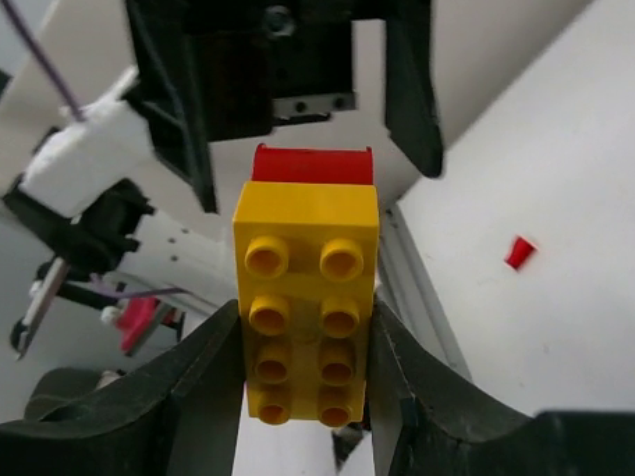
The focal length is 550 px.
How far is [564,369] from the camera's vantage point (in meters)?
0.486

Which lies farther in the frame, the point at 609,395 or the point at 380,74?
the point at 380,74

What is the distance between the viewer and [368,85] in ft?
2.661

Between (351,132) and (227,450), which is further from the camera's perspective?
(351,132)

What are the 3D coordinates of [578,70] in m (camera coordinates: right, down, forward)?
(0.329, -0.211, 0.678)

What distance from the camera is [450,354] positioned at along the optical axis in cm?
61.1

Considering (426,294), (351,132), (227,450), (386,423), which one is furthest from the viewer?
(351,132)

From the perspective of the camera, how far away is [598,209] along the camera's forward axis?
0.545 metres

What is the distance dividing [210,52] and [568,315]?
1.372ft

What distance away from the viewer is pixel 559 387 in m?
0.481

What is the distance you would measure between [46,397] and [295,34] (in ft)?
9.243

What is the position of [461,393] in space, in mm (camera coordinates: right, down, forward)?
(22, 24, 83)

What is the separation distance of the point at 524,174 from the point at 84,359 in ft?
8.738

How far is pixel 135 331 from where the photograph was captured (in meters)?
1.587

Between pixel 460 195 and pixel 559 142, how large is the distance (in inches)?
5.91

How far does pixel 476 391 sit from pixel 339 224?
0.156 feet

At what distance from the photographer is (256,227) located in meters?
0.119

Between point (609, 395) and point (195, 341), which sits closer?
point (195, 341)

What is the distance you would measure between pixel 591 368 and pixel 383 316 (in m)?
0.419

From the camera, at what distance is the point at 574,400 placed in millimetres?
465

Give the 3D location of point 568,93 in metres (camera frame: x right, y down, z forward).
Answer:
(0.312, -0.179, 0.670)

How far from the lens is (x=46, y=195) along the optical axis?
491mm

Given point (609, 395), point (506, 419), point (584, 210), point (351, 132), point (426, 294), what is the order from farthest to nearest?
point (351, 132), point (426, 294), point (584, 210), point (609, 395), point (506, 419)
